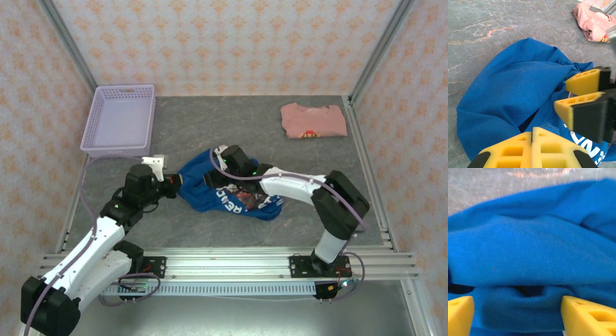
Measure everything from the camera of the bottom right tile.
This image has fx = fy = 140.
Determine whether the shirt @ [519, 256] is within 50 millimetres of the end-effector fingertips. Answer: Yes
